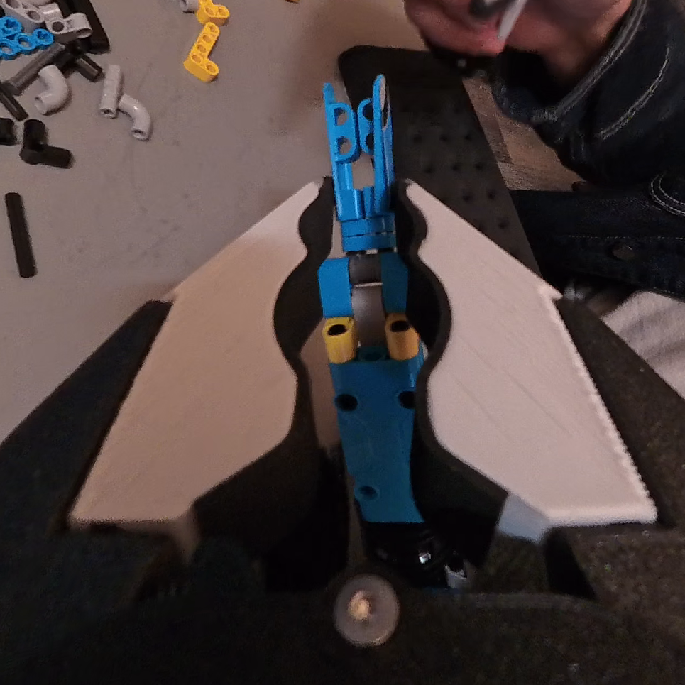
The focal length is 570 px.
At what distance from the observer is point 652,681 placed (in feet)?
0.17

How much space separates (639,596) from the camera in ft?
0.20

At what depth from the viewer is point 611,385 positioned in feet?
0.26

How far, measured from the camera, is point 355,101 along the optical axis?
333mm

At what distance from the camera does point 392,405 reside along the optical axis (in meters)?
0.15

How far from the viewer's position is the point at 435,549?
0.619 ft

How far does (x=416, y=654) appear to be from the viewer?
55 millimetres
